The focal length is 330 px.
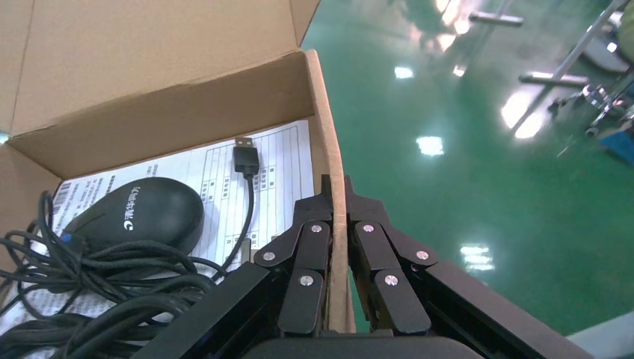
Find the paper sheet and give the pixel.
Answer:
(277, 160)

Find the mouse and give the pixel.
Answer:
(138, 212)

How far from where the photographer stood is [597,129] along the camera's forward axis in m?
2.136
